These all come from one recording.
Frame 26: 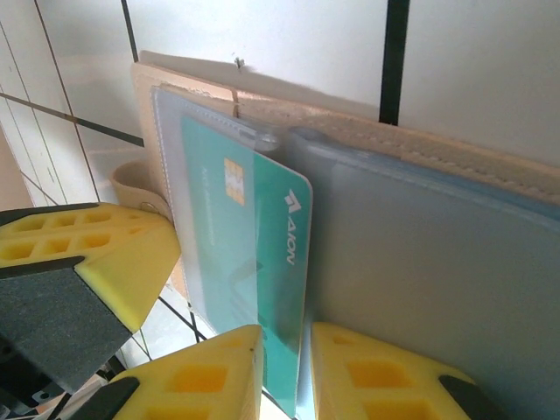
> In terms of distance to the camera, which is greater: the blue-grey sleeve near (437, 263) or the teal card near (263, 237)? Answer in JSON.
{"estimate": "teal card"}
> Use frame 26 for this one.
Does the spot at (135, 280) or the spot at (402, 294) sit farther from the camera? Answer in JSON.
{"estimate": "spot at (135, 280)"}
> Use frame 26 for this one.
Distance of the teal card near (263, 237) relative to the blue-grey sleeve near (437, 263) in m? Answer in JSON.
{"estimate_m": 0.044}
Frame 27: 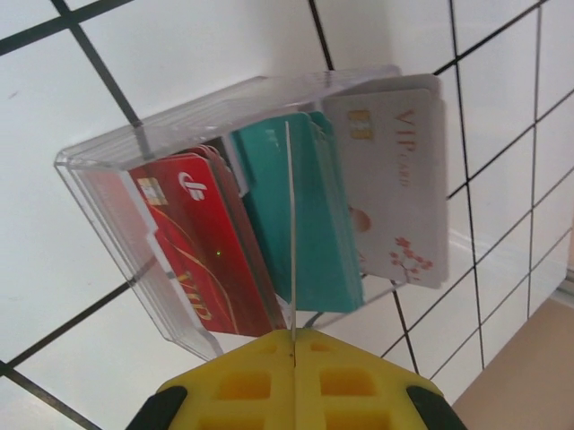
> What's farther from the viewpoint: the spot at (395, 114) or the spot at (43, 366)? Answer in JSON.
{"estimate": "spot at (43, 366)"}
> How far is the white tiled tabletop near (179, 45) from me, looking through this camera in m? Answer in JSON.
{"estimate_m": 0.143}
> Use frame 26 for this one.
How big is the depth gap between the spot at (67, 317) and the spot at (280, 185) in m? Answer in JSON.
{"estimate_m": 0.035}
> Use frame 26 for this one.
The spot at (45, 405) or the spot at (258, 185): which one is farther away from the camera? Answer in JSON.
{"estimate": "spot at (45, 405)"}
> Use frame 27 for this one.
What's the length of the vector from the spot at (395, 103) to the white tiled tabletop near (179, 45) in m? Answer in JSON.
{"estimate_m": 0.089}
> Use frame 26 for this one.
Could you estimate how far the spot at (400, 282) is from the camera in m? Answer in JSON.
{"estimate_m": 0.068}
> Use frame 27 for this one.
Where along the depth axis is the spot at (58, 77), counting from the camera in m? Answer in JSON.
{"estimate_m": 0.125}
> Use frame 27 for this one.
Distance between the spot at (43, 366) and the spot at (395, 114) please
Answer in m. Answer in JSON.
{"estimate_m": 0.180}
